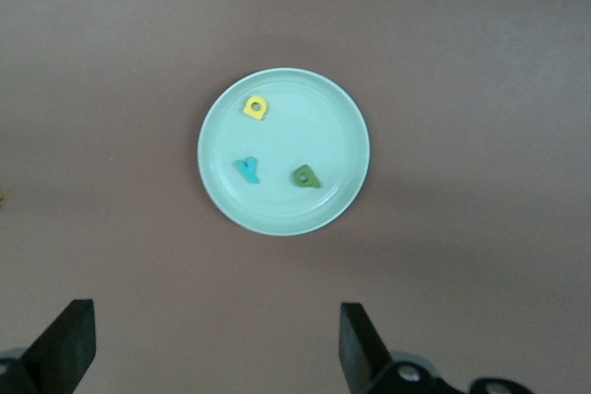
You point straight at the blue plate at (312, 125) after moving 3.5 inches to the right and 2.4 inches up.
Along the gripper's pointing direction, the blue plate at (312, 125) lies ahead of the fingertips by 13.4 inches.
